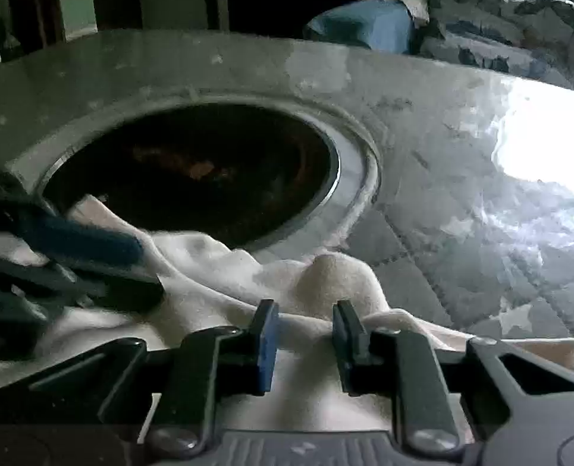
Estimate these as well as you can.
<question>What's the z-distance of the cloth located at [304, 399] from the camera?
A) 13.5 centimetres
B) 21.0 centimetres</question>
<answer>A</answer>
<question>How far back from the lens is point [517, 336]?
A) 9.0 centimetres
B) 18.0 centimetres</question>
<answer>B</answer>
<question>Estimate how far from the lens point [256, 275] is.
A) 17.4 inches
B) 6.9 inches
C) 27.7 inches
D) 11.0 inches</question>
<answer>B</answer>
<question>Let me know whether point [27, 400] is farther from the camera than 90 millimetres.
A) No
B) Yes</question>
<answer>A</answer>
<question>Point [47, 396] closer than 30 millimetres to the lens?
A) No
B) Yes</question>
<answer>A</answer>
